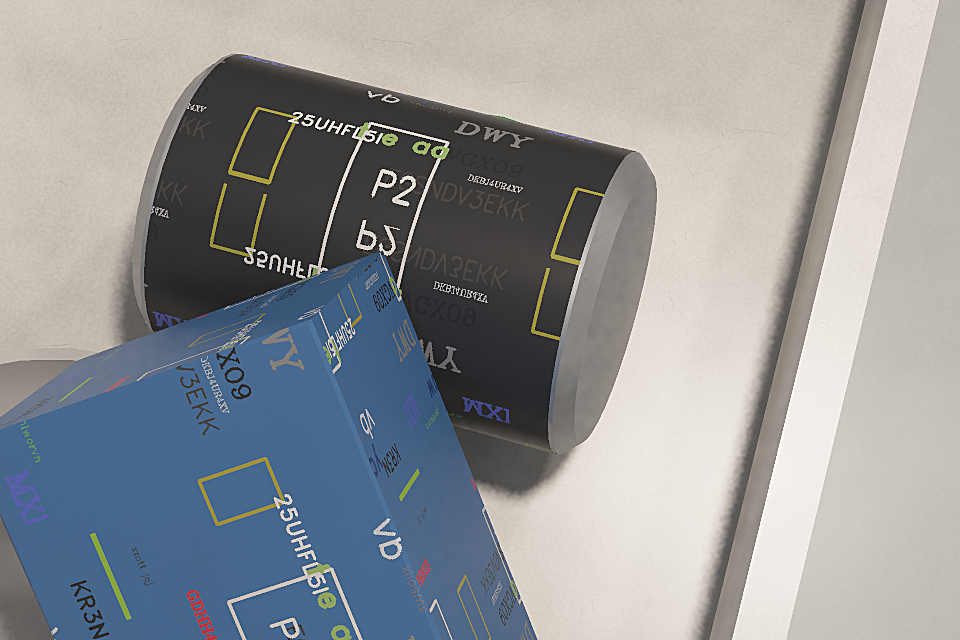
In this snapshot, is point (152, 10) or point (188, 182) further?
point (152, 10)

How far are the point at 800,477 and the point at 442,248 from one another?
98 millimetres

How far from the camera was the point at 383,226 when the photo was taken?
49.8 cm

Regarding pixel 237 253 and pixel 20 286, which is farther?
pixel 20 286

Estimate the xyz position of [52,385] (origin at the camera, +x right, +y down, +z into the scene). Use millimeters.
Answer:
(-94, 14, 485)

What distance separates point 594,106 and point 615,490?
10.4cm

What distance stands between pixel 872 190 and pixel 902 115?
0.020 metres

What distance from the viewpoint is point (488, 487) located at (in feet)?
1.910

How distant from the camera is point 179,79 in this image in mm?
603

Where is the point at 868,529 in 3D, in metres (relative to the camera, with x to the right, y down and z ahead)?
(0.102, 0.055, 0.581)

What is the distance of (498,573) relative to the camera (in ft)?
1.630

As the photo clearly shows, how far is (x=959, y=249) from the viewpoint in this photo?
0.593m

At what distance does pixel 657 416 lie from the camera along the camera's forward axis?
58.4cm

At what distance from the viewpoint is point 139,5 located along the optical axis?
0.606m

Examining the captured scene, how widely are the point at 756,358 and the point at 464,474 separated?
0.120 metres

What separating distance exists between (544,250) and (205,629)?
0.113 meters

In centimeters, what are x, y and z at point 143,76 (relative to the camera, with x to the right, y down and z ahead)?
(-9.2, -6.6, 60.3)

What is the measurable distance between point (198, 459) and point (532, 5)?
8.29 inches

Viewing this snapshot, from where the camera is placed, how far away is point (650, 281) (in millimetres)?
590

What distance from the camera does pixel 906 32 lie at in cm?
52.5

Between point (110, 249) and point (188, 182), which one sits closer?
point (188, 182)
